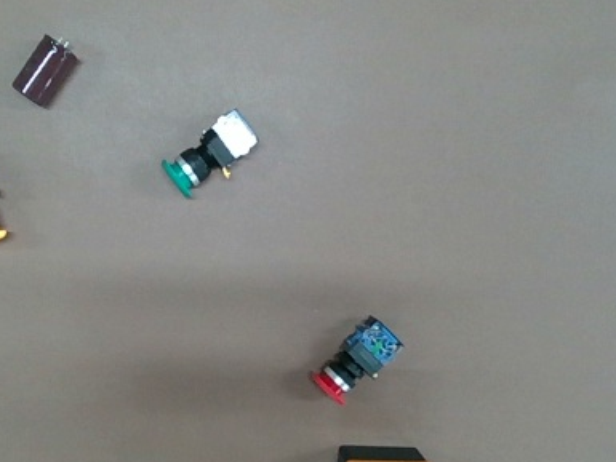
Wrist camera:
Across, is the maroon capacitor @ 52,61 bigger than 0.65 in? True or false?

true

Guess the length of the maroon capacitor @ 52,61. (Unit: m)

close to 0.054 m

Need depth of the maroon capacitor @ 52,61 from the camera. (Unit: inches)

Around 19.7 in.

